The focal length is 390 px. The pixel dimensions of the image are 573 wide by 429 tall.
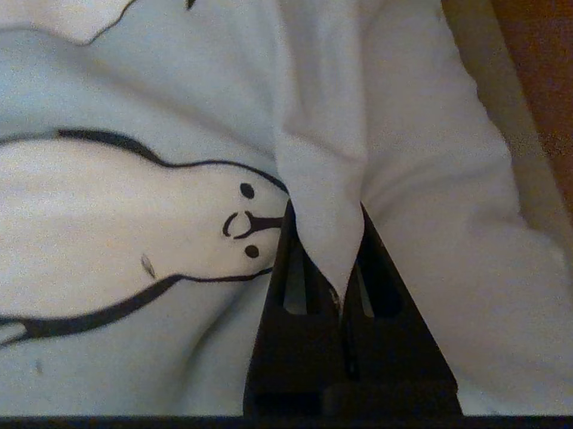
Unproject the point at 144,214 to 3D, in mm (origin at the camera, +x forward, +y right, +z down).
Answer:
(187, -68, 0)

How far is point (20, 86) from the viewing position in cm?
20.5

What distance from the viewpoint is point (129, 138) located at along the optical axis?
20.6 centimetres

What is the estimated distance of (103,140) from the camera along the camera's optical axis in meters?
0.20

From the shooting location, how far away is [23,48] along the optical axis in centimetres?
20.4

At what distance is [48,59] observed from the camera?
0.20m

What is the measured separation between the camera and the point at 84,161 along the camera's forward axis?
0.20m

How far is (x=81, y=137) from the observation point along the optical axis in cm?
20.3

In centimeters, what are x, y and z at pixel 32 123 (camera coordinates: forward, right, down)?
(20.8, -13.4, -4.8)

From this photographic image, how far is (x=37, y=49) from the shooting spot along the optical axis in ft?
0.66

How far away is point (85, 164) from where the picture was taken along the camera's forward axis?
0.648 ft

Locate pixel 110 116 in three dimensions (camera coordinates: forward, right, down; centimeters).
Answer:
(20.8, -9.3, -5.2)
